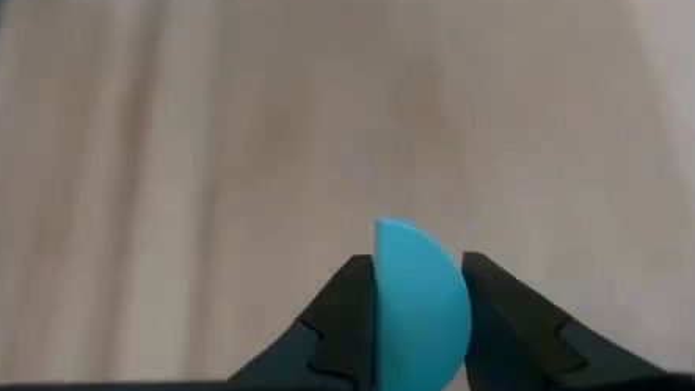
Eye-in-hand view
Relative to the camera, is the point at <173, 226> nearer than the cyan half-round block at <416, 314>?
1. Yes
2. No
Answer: 2
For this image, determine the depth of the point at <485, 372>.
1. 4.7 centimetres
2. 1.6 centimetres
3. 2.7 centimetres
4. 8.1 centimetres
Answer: 4
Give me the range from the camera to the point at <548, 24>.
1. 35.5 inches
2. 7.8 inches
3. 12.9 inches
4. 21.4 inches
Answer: 2
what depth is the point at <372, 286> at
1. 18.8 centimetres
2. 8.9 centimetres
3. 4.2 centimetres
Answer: 2
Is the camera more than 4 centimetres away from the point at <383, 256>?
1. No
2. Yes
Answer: 2
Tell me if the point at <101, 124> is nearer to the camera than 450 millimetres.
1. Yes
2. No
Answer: 1
